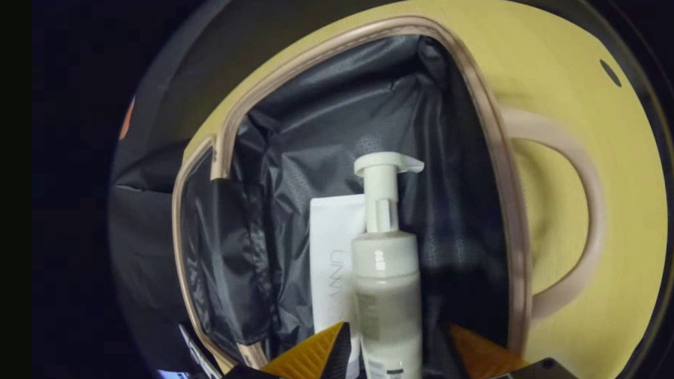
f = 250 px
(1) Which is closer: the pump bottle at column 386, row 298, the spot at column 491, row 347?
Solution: spot at column 491, row 347
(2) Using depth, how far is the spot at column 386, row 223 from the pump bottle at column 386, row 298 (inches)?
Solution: 1.9
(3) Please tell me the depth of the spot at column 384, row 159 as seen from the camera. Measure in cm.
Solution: 14.7
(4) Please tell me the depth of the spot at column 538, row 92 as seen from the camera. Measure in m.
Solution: 0.181
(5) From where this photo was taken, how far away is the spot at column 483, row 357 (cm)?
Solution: 6.6
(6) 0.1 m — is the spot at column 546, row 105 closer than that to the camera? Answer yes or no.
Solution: no
